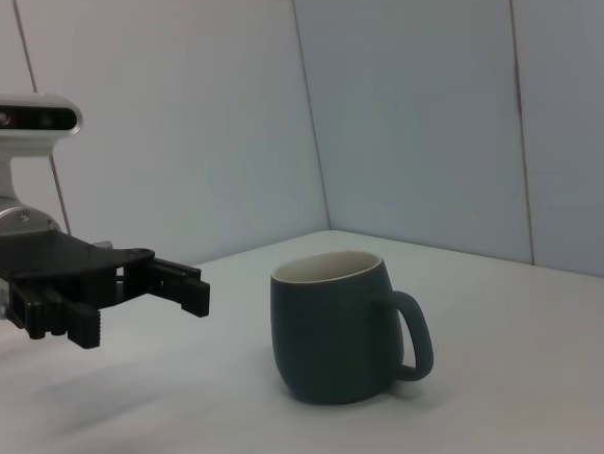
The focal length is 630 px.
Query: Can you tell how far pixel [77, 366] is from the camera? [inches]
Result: Depth: 23 in.
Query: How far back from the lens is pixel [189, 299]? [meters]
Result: That's 0.41 m.
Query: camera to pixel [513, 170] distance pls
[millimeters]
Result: Looks like 671 mm.
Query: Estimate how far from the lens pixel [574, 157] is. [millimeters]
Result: Pixel [574, 157] sits about 603 mm away.
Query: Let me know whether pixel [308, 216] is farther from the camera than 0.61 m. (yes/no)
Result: yes
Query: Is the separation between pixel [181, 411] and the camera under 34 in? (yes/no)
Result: yes
